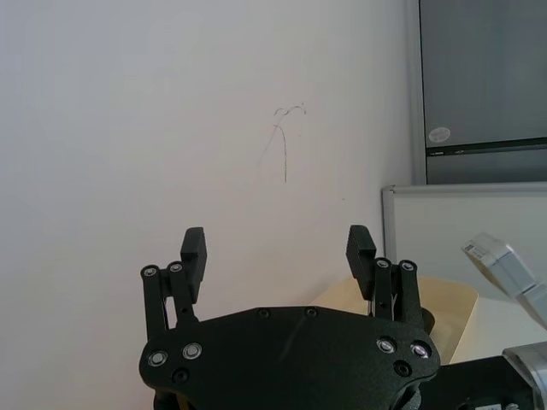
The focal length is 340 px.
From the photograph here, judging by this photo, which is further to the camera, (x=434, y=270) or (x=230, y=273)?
(x=434, y=270)

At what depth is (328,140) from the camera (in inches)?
30.79

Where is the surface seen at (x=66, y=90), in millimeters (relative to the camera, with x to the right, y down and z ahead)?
(-213, -119, 344)

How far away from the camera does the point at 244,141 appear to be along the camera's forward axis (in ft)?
1.845

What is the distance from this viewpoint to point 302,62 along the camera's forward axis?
67.7 cm

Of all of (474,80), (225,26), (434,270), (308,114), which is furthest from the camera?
(474,80)

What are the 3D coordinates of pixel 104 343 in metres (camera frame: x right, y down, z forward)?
(-0.198, 0.162, 0.392)

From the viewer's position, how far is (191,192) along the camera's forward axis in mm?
486

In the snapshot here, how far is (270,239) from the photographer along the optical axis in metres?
0.637

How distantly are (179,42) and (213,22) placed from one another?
74 mm

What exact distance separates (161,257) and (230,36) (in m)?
0.347

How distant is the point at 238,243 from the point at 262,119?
0.223 m

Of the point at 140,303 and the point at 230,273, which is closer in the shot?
the point at 140,303

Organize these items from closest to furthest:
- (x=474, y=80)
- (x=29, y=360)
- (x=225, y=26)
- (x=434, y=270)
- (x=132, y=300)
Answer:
1. (x=29, y=360)
2. (x=132, y=300)
3. (x=225, y=26)
4. (x=434, y=270)
5. (x=474, y=80)

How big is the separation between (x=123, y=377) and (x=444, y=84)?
4.420 feet

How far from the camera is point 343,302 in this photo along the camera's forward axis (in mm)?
771

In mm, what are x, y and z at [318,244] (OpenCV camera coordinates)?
(105, 88, 775)

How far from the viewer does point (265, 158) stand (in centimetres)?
60.9

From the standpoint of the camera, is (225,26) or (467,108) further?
(467,108)

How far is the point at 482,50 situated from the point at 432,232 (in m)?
0.697

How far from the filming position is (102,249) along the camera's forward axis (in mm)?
387

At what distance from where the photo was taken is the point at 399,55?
3.721 feet

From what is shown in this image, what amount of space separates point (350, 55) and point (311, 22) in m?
0.194
